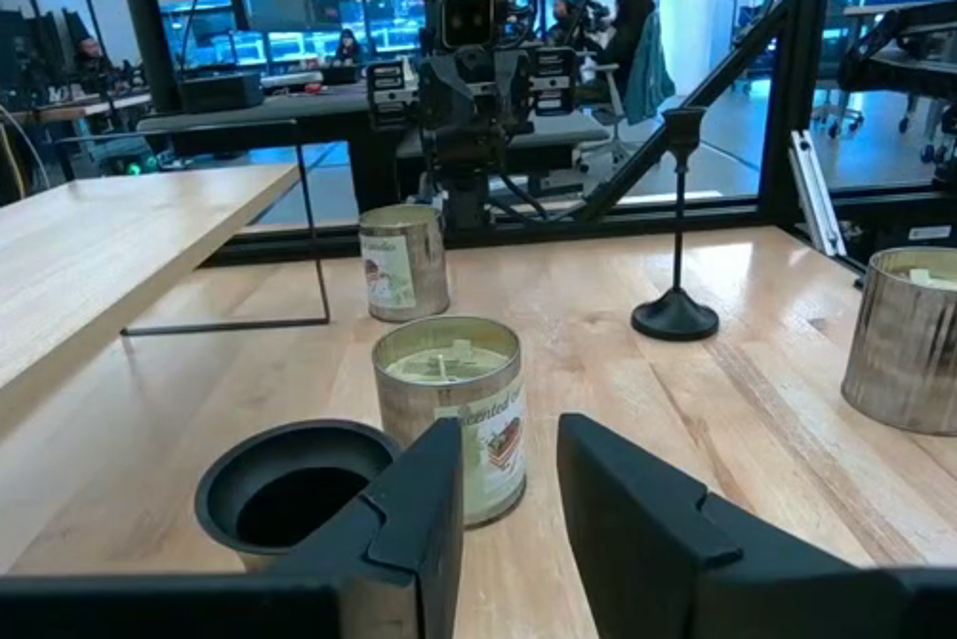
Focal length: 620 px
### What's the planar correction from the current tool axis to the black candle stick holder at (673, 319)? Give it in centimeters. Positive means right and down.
(16.9, 10.5)

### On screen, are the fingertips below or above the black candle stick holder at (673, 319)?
below

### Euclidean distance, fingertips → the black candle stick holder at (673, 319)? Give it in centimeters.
41.8

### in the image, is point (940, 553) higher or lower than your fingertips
lower

